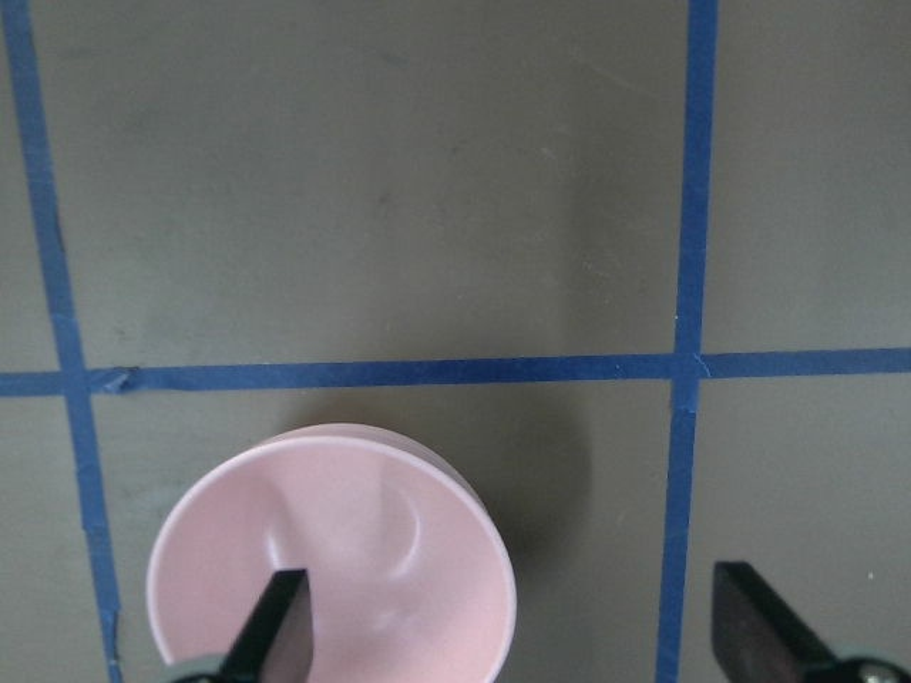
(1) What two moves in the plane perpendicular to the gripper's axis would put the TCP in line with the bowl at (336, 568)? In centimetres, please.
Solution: 6.3 cm left; 4.5 cm down.
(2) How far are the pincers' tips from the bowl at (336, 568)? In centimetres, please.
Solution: 13.0 cm.
